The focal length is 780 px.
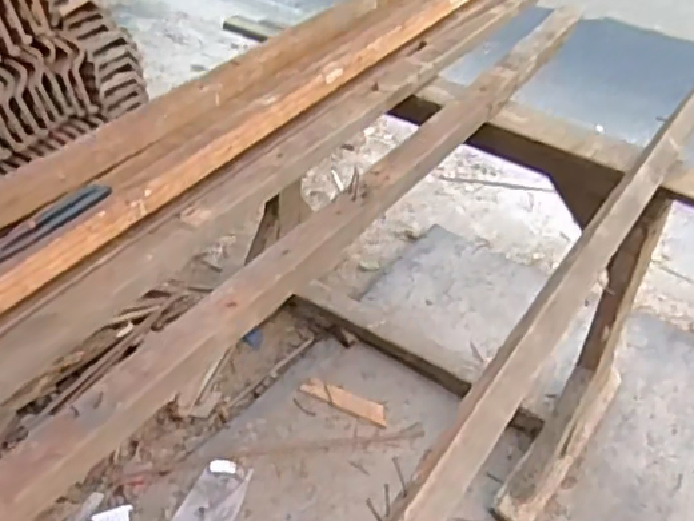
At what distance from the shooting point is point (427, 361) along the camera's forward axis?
1907 mm

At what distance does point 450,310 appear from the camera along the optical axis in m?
2.18

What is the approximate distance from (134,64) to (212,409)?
1.04 meters

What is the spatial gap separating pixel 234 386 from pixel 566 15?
1.19m

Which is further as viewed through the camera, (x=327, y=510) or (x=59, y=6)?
(x=59, y=6)

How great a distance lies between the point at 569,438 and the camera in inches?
68.74

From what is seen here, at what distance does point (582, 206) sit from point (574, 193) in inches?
1.09

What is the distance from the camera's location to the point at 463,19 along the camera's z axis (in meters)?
1.73

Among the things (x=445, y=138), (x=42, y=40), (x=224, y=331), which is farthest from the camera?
(x=42, y=40)

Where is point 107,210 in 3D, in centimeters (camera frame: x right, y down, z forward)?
(-33.3, -7.0, 108.2)

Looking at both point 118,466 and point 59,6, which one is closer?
point 118,466

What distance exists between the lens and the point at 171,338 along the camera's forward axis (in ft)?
3.18

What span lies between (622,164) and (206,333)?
2.591 feet

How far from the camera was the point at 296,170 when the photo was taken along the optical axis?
1.29 metres

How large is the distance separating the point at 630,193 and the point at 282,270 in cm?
55.8

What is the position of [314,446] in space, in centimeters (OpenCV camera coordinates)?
(-7.6, 43.3, 181.7)

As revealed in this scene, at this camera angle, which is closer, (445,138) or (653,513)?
(445,138)

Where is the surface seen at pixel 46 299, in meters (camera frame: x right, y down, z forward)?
(-0.398, 0.052, 1.027)

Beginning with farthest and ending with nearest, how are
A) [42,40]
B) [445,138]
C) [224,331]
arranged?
[42,40] > [445,138] > [224,331]

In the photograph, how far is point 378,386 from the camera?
1929 millimetres

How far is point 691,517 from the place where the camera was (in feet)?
5.63

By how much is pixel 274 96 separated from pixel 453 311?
1002mm

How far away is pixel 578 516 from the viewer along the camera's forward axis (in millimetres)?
1687
